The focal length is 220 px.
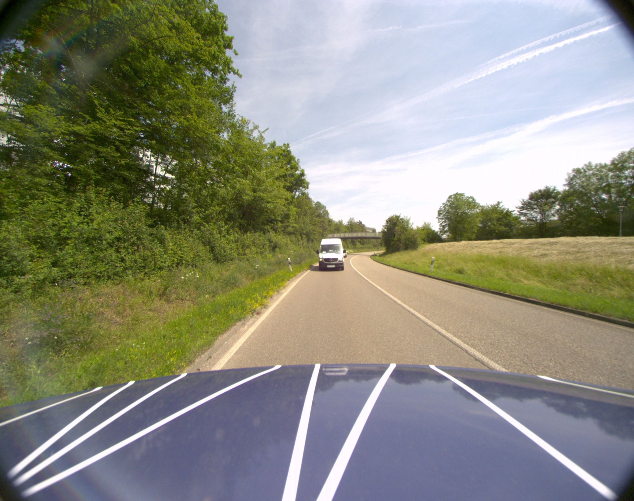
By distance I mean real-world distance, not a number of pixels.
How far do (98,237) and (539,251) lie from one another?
2092 cm

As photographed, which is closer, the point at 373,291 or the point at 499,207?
the point at 373,291

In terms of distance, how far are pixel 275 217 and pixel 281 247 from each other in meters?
4.40

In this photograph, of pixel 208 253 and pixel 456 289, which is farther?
pixel 208 253

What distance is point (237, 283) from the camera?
912cm

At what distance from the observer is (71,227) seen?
16.4 feet

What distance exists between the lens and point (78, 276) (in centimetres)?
505

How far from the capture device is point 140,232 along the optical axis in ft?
22.2

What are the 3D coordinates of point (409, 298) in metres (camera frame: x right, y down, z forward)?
(3.20, 1.58, 7.81)

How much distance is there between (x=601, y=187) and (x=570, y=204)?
30.9 ft

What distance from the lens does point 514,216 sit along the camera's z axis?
1983 inches

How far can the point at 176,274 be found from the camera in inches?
313

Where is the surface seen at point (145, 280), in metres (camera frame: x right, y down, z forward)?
(-5.17, 0.81, 6.68)

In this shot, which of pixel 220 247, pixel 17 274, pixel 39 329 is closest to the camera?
pixel 39 329

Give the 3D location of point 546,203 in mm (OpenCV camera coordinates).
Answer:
(38768, -8456, 37867)

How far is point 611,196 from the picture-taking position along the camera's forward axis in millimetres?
27333

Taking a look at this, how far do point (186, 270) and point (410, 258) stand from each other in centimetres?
2281

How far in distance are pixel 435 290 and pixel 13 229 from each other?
12.0 meters

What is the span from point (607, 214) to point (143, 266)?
49220 millimetres

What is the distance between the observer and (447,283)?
1088 cm

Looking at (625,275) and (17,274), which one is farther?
(625,275)

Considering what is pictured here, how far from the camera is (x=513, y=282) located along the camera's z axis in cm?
997

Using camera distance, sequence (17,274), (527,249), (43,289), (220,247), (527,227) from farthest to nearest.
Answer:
(527,227) → (527,249) → (220,247) → (43,289) → (17,274)
